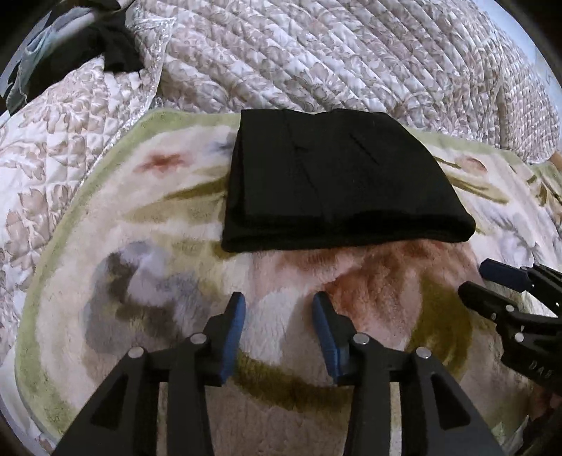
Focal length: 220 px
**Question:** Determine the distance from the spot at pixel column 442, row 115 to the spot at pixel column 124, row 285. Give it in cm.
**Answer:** 59.9

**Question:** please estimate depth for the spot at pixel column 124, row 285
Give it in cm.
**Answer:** 11.6

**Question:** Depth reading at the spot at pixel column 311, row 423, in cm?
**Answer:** 7.6

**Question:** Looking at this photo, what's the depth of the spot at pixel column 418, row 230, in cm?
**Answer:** 13.6

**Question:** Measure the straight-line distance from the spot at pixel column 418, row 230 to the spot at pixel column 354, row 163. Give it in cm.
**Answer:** 7.6

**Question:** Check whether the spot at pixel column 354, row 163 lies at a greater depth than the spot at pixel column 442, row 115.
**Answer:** no

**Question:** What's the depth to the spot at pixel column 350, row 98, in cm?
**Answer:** 31.7

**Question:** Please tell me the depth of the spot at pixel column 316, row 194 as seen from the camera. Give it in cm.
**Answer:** 14.4

